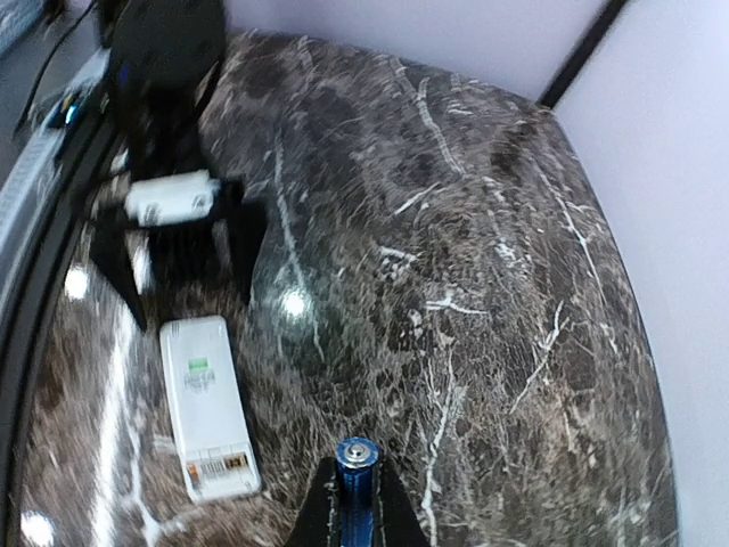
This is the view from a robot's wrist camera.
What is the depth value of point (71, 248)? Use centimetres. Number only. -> 30.1
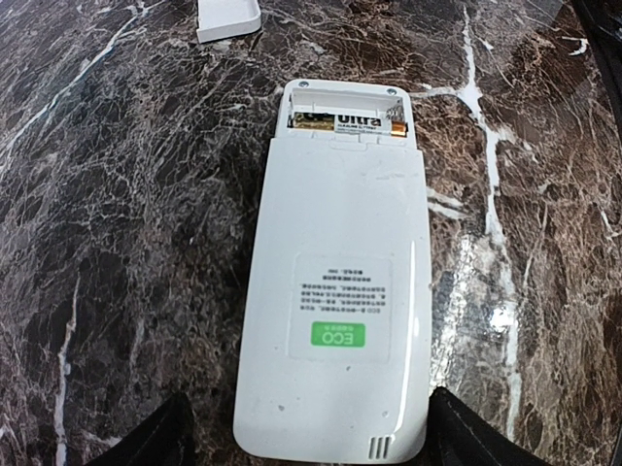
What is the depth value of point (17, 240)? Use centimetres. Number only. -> 11.9
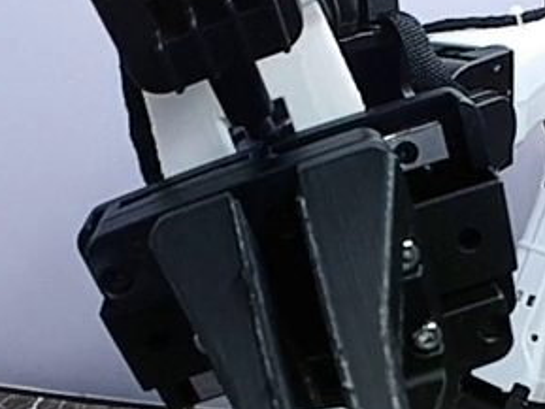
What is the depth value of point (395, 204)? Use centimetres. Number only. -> 11.7
